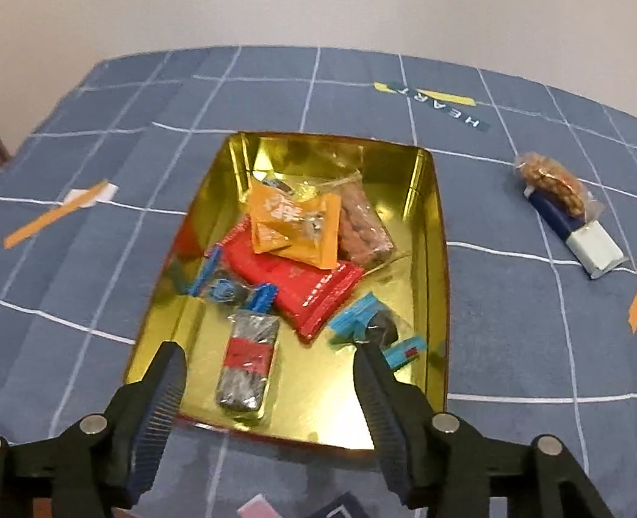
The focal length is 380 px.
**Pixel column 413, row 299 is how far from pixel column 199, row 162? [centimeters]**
24.3 cm.

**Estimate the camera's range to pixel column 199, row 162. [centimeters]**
35.6 cm.

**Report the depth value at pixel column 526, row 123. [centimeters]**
41.7 cm.

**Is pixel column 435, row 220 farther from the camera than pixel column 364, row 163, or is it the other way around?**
Pixel column 364, row 163.

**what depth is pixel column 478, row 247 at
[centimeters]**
29.8 cm.

